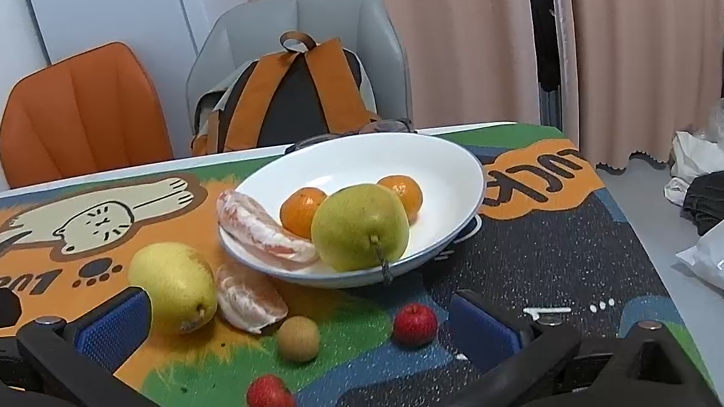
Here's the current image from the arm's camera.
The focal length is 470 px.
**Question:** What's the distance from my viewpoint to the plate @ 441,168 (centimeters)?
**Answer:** Maybe 37.5 centimeters.

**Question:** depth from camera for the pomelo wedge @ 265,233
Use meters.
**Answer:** Maybe 0.324 meters.

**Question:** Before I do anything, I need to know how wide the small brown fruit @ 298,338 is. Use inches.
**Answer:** Best guess: 1.0 inches.

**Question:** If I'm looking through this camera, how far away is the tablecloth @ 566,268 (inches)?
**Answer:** 10.6 inches, roughly.

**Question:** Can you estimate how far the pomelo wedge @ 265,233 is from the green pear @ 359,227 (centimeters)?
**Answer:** Close to 8.6 centimeters.

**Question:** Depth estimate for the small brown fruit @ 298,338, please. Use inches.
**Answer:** 10.1 inches.

